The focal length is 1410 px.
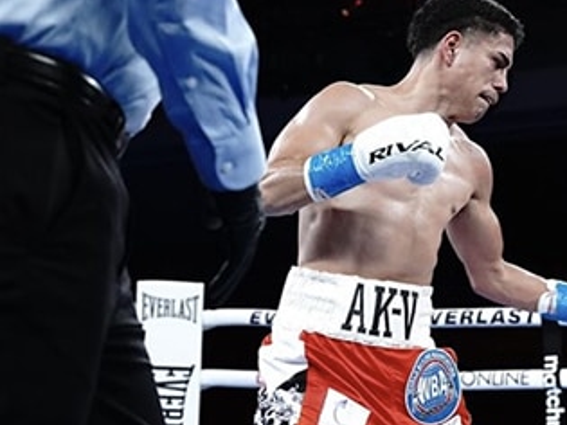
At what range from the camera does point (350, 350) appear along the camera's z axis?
8.39ft

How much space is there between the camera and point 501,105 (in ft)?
28.3

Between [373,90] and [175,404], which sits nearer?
[373,90]

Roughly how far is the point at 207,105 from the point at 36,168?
0.50ft

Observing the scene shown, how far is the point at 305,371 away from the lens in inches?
100

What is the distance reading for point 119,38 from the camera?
1187 millimetres

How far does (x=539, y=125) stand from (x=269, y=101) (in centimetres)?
182

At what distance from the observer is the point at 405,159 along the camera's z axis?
2185 mm

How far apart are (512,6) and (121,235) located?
21.2 feet

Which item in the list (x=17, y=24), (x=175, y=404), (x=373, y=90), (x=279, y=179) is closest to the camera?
(x=17, y=24)

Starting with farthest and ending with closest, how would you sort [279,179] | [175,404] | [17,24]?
[175,404], [279,179], [17,24]

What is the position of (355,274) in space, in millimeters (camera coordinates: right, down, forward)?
(136, 118, 2667)

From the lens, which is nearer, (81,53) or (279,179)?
(81,53)

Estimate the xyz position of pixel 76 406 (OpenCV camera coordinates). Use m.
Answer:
(-0.16, 0.15, 1.08)

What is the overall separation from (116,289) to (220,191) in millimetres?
129

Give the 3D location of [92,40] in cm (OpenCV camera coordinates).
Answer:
(-16, -14, 116)

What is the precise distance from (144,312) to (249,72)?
3.09 metres

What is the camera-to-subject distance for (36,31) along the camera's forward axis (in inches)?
44.4

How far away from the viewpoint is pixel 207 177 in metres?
1.20

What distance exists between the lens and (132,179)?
995 cm

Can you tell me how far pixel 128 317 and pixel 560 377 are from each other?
2.85m

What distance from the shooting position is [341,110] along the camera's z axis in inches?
108
